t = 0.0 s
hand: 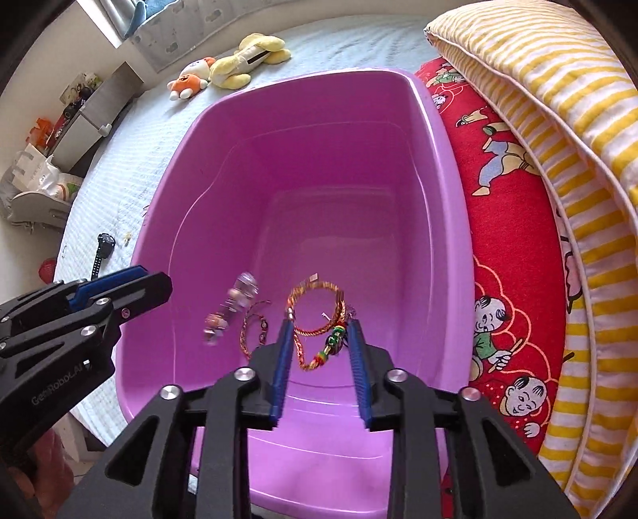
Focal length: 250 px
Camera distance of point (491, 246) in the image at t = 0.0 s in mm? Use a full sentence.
As far as I can tell, point (491, 246) in the image at t = 0.0 s is 110 mm from the camera.
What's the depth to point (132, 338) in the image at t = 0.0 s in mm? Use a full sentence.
The depth of point (132, 338) in the image at t = 0.0 s is 162 mm.
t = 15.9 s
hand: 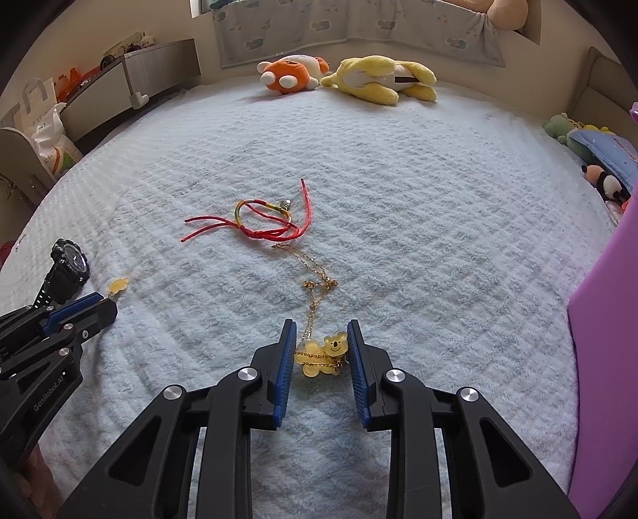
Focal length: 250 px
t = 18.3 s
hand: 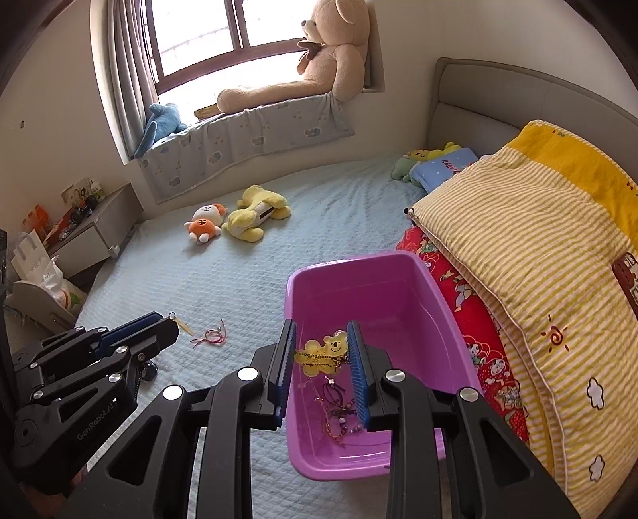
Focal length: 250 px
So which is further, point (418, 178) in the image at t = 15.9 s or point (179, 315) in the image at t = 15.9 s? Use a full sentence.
Comparing point (179, 315) in the image at t = 15.9 s and point (418, 178) in the image at t = 15.9 s, the more distant object is point (418, 178) in the image at t = 15.9 s.
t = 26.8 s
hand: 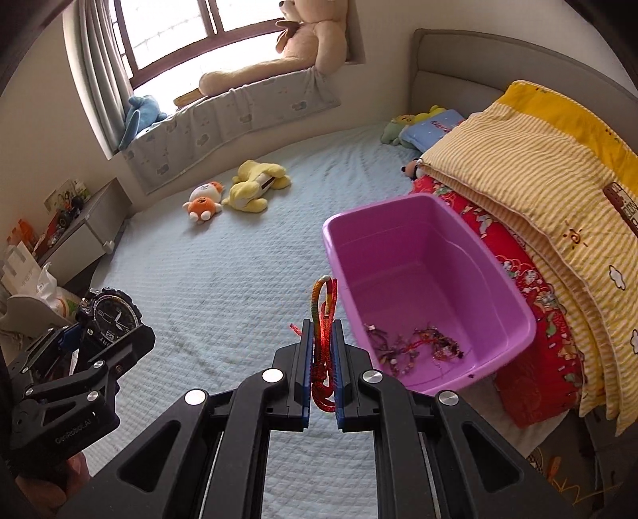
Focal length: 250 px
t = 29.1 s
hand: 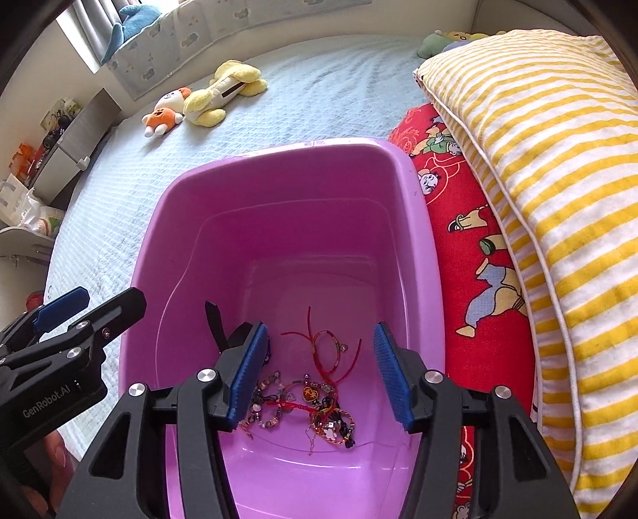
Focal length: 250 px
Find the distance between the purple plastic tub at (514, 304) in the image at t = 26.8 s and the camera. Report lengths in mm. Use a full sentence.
The estimated depth of the purple plastic tub at (514, 304) in the image at t = 26.8 s from the camera is 279 mm.
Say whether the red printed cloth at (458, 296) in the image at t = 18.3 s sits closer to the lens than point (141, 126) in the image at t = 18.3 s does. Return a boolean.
True
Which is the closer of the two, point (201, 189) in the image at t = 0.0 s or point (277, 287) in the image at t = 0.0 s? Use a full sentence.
Checking point (201, 189) in the image at t = 0.0 s against point (277, 287) in the image at t = 0.0 s, the one with less depth is point (201, 189) in the image at t = 0.0 s.
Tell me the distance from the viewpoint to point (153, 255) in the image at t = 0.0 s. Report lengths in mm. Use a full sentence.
Looking through the camera, point (153, 255) in the image at t = 0.0 s is about 191 mm away.
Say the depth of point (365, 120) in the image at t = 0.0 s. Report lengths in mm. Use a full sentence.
As far as I can tell, point (365, 120) in the image at t = 0.0 s is 232 mm from the camera.
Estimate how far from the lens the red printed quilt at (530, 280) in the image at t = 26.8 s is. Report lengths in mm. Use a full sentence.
The camera is separated from the red printed quilt at (530, 280) in the image at t = 26.8 s by 273 mm.
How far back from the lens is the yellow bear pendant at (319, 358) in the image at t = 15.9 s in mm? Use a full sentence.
From the lens, the yellow bear pendant at (319, 358) in the image at t = 15.9 s is about 111 mm away.
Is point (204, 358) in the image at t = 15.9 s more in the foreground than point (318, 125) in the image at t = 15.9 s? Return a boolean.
True
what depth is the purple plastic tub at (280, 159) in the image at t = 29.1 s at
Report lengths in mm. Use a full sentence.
Measured from the camera, the purple plastic tub at (280, 159) in the image at t = 29.1 s is 199 mm away.
